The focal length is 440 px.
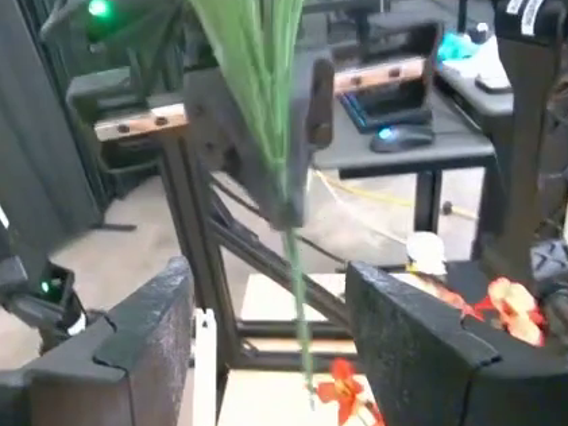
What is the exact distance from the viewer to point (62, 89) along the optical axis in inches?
83.72

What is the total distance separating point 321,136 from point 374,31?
56mm

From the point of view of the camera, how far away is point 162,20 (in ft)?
0.837

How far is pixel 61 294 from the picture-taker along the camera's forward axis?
1.863 ft

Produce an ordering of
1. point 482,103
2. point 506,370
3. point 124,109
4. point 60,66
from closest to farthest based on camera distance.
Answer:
1. point 506,370
2. point 124,109
3. point 482,103
4. point 60,66

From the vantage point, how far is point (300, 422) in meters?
0.505

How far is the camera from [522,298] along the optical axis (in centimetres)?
45.2

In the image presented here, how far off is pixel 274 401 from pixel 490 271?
28.8 cm

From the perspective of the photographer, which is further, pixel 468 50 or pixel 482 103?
pixel 468 50

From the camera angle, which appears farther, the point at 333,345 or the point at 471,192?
the point at 471,192

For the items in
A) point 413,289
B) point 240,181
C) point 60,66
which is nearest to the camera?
point 413,289

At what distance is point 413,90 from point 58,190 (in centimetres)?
236.7

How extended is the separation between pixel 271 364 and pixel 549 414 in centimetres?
54.3

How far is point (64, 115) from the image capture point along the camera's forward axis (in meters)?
2.153

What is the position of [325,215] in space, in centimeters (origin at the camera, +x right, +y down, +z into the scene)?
(21.6, 0.9, 238.1)

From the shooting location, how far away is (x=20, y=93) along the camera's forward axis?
6.341 feet

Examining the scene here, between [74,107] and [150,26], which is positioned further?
[150,26]

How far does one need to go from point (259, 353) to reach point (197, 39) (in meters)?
0.450

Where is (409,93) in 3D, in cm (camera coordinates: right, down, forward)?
(6.7, -6.4, 24.1)

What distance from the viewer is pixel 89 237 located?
235.3 centimetres

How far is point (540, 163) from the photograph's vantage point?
15.49 inches

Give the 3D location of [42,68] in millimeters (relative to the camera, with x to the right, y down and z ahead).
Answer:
(-1191, -716, 2001)

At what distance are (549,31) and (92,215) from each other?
8.260 feet
